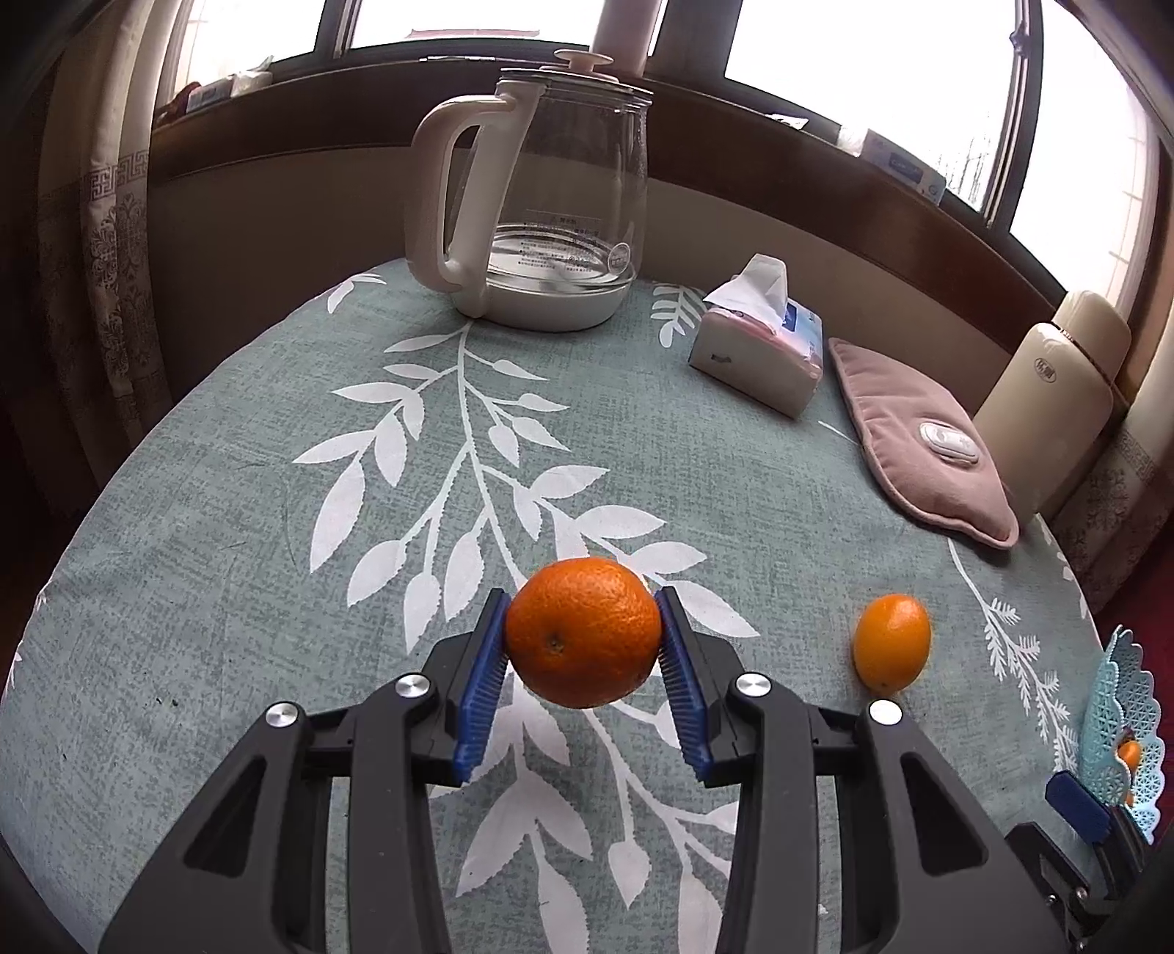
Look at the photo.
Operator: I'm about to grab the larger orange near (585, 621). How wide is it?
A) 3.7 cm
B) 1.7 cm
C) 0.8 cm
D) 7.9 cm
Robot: A)
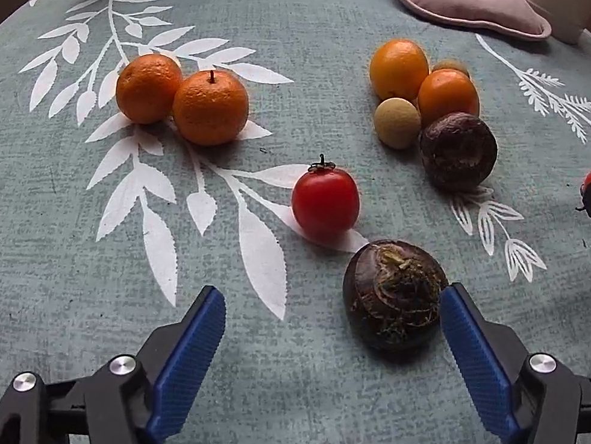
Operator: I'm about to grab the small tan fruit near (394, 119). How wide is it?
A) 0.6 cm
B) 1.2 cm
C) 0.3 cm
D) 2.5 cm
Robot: D)
